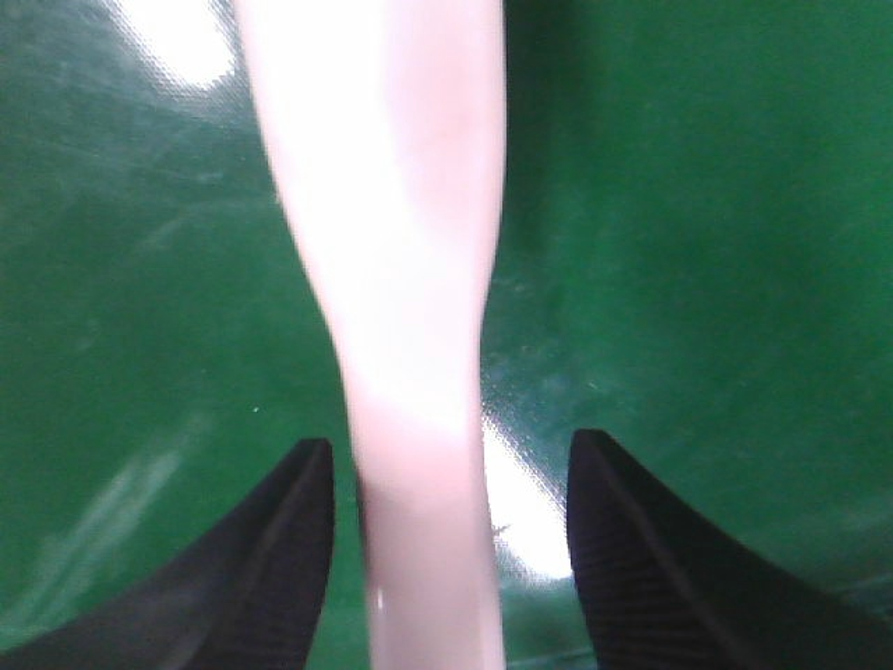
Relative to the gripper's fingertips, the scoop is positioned 1.0 cm to the left, 6.5 cm up and 0.1 cm forward.
